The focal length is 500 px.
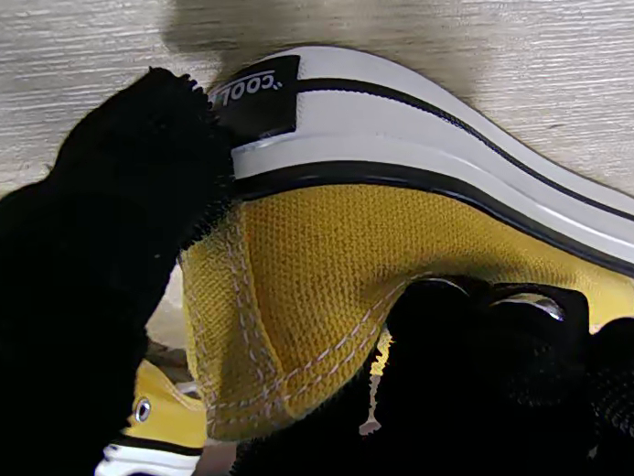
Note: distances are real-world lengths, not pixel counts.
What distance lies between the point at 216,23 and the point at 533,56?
63 mm

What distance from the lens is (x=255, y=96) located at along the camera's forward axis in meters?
0.098

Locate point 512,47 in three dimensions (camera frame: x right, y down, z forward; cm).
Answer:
(4.0, -3.9, 9.6)

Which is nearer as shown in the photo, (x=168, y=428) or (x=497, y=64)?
(x=497, y=64)

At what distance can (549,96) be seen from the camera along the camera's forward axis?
10.9 centimetres

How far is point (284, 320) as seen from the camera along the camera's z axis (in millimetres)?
94

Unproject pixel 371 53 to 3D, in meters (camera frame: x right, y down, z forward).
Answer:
(0.011, -0.038, 0.101)

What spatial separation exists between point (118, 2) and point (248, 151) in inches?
1.23

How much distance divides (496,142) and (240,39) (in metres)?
0.062

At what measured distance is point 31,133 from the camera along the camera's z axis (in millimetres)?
117

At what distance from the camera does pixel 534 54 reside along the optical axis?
9.8 cm

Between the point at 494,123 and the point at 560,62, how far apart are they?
0.022m

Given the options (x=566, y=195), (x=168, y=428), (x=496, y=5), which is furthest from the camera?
(x=168, y=428)

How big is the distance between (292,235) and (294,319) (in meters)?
0.015

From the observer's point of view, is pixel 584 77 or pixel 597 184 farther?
pixel 597 184

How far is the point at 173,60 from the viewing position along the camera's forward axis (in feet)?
0.325

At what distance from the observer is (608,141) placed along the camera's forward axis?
0.410ft

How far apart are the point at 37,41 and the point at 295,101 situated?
0.148ft

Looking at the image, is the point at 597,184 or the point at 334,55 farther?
the point at 597,184

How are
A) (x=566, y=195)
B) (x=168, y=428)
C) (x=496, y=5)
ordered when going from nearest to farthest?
(x=496, y=5) < (x=566, y=195) < (x=168, y=428)

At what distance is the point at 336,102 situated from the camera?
9.7 centimetres

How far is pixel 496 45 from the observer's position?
96mm

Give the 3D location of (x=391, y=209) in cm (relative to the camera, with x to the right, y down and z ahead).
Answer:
(1.5, -0.6, 9.9)
